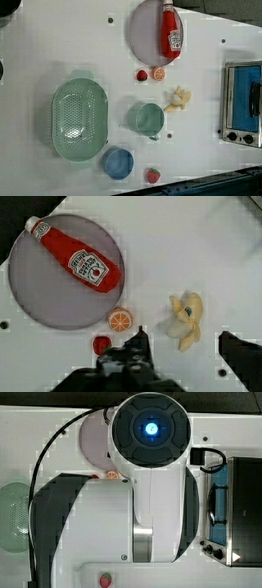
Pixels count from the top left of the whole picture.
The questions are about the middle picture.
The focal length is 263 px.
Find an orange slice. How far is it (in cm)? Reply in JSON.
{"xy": [120, 319], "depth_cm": 54.4}
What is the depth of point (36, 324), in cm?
56.7
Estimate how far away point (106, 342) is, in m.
0.561
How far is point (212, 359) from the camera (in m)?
0.566
